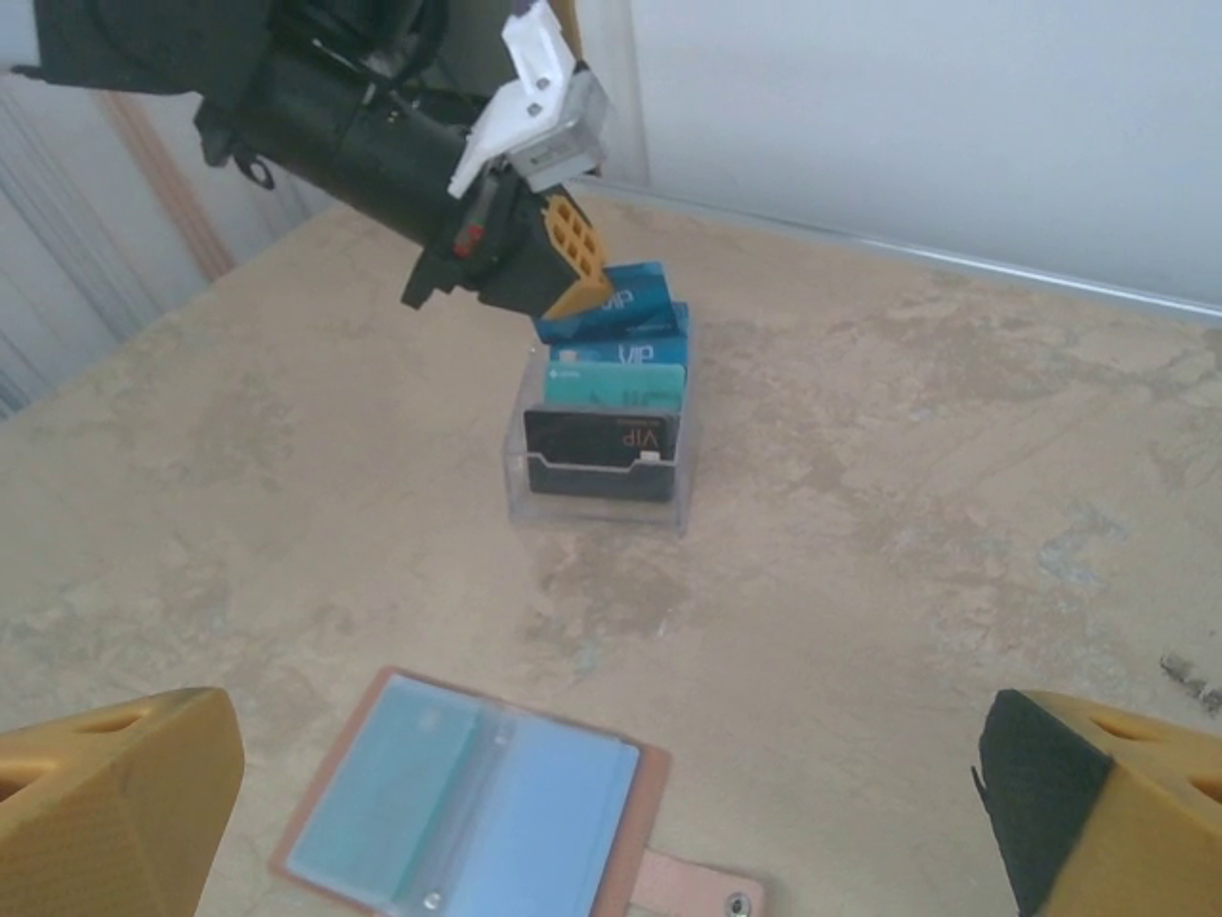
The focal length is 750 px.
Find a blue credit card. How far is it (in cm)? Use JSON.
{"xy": [569, 383], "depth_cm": 45.5}
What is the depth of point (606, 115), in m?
0.334
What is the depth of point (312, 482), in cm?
50.7
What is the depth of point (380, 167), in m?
0.343
